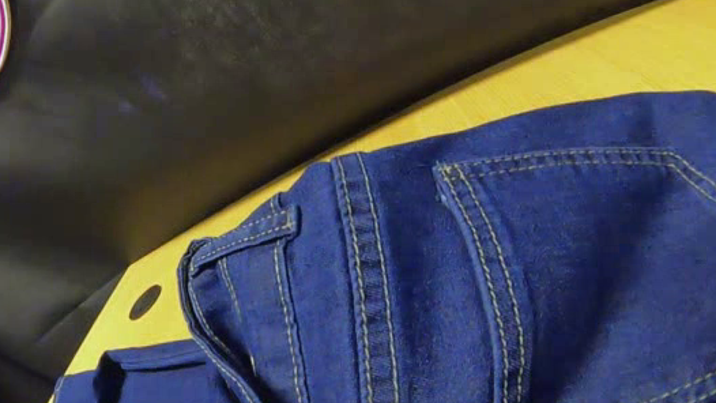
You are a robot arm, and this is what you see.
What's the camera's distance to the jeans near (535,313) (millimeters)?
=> Approx. 115 millimeters
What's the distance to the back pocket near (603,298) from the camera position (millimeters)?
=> Approx. 125 millimeters
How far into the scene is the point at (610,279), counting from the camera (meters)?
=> Approx. 0.128 meters
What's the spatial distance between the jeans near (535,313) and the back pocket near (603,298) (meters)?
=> Approx. 0.031 meters
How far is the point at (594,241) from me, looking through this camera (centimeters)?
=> Approx. 13.2 centimeters
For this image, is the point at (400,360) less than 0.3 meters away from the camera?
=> Yes
